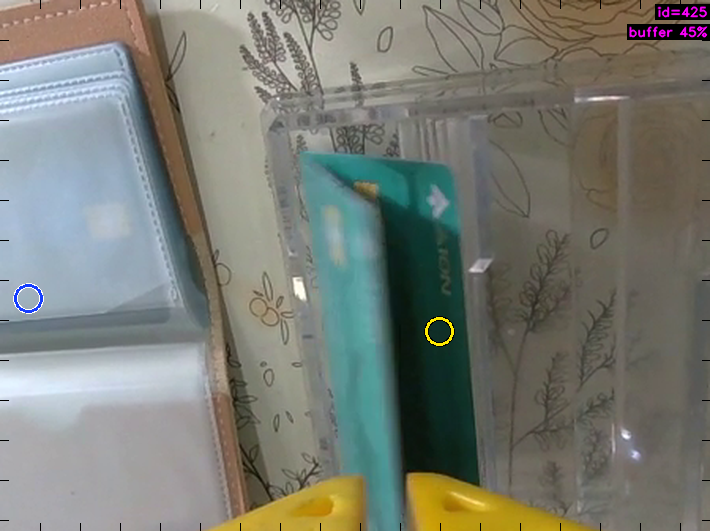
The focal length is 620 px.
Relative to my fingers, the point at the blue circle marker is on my left.
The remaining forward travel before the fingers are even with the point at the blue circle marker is 0.068 m.
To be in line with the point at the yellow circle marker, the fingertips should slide 0.009 m right.
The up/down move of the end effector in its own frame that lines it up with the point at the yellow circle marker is 0.019 m up.
